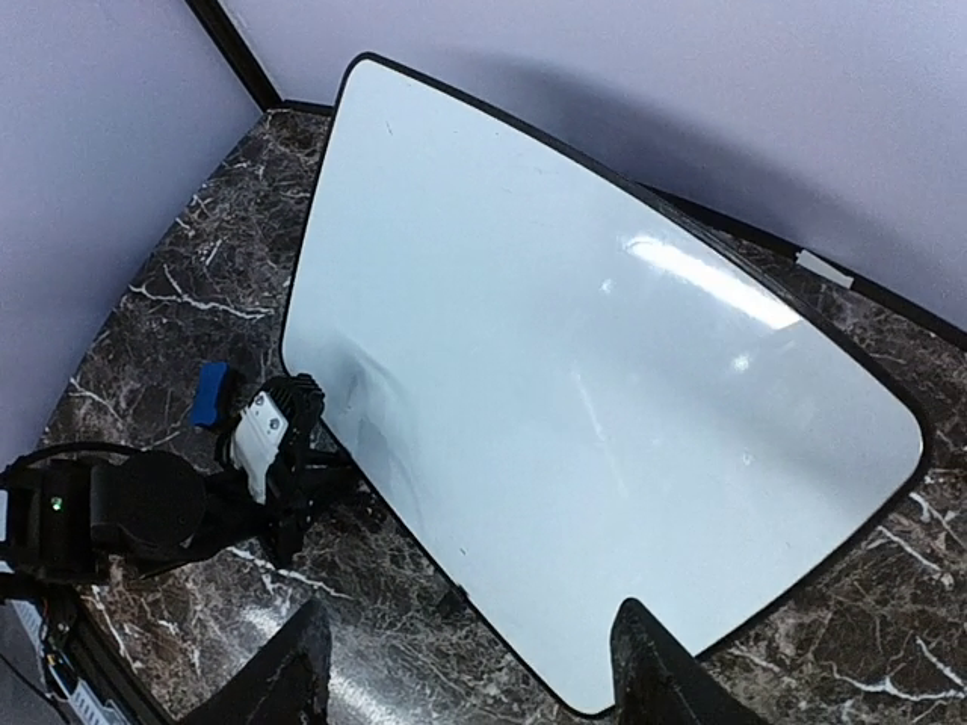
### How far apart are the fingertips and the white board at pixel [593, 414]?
The white board at pixel [593, 414] is 7.3 inches away.

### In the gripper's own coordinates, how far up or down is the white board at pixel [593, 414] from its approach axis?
For the arm to point straight at the white board at pixel [593, 414], its up/down shift in the end effector's frame is 2.0 inches down.

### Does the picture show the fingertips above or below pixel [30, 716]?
In the picture, the fingertips are above pixel [30, 716].

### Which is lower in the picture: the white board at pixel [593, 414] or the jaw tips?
The jaw tips are lower in the picture.

